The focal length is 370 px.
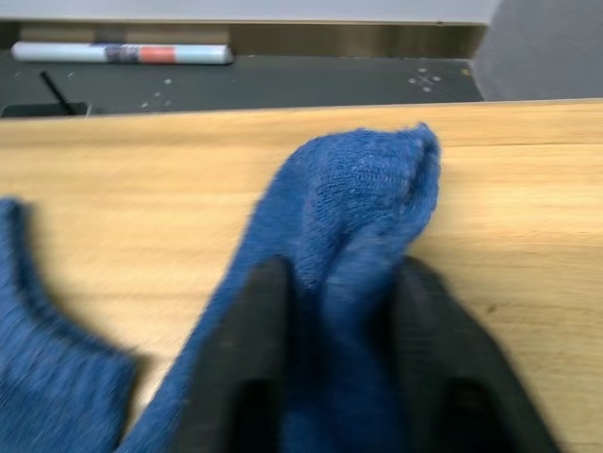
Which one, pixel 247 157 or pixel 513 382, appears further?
pixel 247 157

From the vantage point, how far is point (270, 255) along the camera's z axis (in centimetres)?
10.1

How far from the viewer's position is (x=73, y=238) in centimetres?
12.2

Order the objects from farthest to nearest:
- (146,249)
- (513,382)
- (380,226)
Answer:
(146,249), (380,226), (513,382)

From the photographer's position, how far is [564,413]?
0.321 feet

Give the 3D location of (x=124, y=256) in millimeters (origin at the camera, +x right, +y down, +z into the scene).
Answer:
(-57, 10, 119)

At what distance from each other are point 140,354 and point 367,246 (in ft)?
0.237

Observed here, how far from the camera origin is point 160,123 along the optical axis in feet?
0.462

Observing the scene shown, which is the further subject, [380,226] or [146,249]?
[146,249]

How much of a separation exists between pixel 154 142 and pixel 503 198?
4.97 inches

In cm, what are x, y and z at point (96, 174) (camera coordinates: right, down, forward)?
(-7.4, -1.9, 13.3)

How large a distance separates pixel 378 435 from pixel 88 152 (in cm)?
13.4

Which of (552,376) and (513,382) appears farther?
(552,376)

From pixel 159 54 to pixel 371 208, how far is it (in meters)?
1.029

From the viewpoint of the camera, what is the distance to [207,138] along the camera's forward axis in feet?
0.452

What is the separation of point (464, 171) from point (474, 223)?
20mm

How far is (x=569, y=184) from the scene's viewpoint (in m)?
0.126

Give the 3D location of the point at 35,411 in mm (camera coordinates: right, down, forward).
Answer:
(-69, 48, 96)

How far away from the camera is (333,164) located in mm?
98

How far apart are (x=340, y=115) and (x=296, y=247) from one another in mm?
65

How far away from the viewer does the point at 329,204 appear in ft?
0.308

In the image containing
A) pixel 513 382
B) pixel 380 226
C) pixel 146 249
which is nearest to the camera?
pixel 513 382

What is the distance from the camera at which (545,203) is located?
12.3 cm
